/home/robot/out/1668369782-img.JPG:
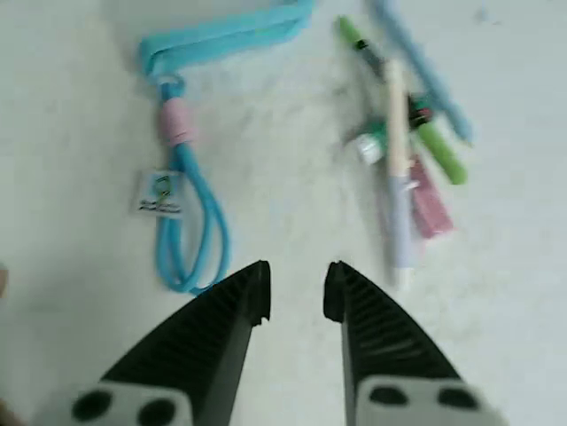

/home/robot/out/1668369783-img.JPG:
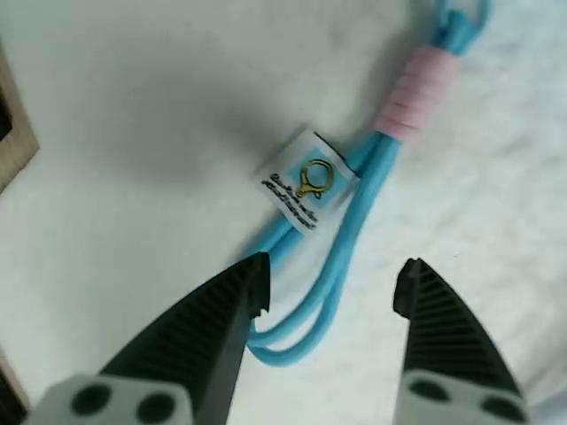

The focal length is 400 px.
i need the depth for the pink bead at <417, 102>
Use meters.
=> approx. 0.135 m
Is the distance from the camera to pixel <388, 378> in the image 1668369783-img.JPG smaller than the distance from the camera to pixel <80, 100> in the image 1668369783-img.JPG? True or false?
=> false
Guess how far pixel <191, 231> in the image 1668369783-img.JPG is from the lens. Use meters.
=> approx. 0.157 m
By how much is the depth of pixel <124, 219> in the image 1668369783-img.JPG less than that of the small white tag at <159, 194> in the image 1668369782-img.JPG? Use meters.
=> 0.085 m
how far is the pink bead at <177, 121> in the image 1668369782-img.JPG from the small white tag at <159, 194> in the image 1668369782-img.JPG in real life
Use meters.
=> approx. 0.046 m
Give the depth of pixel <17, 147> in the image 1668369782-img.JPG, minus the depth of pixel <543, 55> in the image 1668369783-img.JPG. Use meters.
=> 0.093 m
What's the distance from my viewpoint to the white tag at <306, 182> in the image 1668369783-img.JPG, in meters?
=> approx. 0.149 m
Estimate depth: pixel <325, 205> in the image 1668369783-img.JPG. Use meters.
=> approx. 0.152 m
